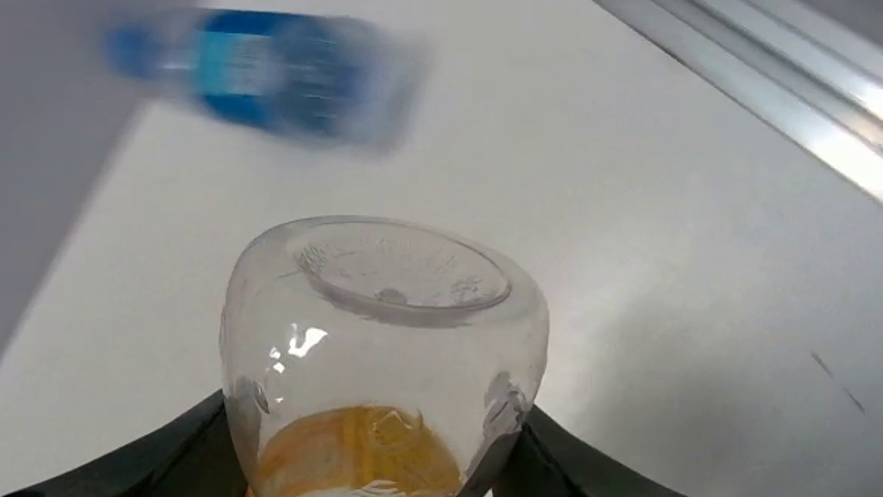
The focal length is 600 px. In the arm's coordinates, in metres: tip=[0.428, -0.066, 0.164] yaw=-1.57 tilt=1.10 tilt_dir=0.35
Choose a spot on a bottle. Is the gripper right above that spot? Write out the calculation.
Bottle: pixel (312, 78)
Going straight down, the gripper lands at: (571, 394)
Gap right in the picture ≈ -0.114 m
Gap up in the picture ≈ 0.164 m
Picture right, in the arm's axes = (cos(yaw), sin(yaw)) = (cos(-1.57), sin(-1.57)) = (0.001, -1.000)
Picture up, in the arm's axes = (-sin(yaw), cos(yaw)) = (1.000, 0.001)
Move = gap right * picture right + gap up * picture up = -0.114 * (0.001, -1.000) + 0.164 * (1.000, 0.001) = (0.164, 0.114) m
Target = tip + move = (0.428, -0.066) + (0.164, 0.114) = (0.592, 0.048) m
Length of the move = sqrt(0.164^2 + 0.114^2) = 0.200 m
Lined up (within 0.02 m)? 0.200 >= 0.02, so no
